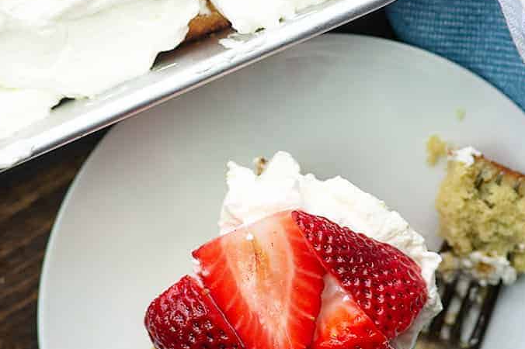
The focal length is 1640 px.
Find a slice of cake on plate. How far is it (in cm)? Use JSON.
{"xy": [296, 298], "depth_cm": 48.8}
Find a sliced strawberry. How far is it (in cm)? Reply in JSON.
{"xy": [267, 291], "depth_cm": 49.1}
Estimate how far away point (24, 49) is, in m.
0.50
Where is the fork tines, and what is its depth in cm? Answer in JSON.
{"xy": [464, 309], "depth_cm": 53.1}
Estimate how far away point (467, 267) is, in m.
0.53
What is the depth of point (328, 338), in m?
0.49
